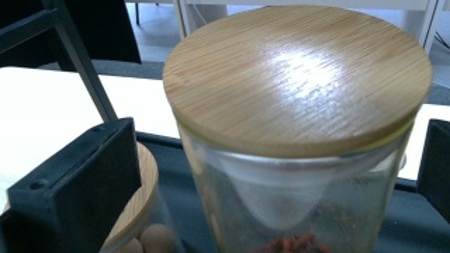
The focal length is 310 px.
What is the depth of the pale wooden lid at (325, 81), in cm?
7.3
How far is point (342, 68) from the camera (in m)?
0.075
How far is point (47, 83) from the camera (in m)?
0.417
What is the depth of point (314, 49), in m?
0.083
